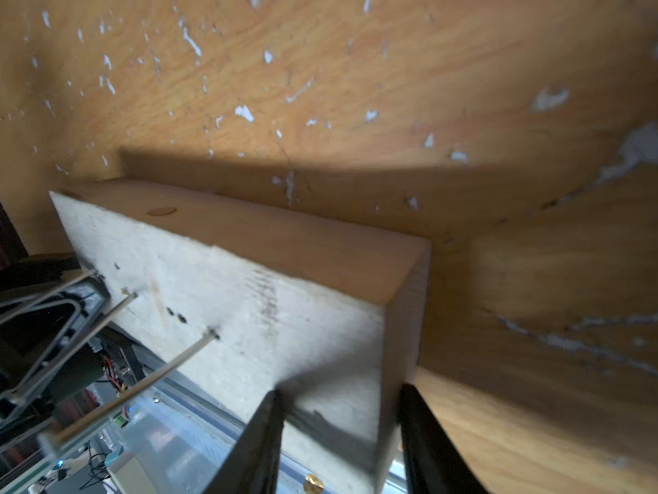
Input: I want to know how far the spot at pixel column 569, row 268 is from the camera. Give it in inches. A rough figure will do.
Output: 3
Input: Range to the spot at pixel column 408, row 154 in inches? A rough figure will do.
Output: 3
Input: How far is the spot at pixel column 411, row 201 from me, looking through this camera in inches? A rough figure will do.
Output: 3
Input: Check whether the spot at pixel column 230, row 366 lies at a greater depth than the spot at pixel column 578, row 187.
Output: yes
